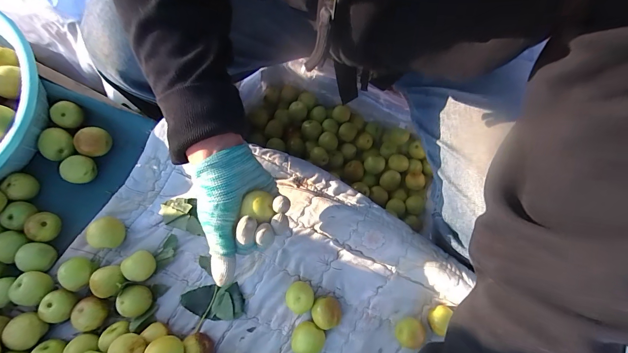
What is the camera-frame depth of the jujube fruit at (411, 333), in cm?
37.7
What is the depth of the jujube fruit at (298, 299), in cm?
37.5
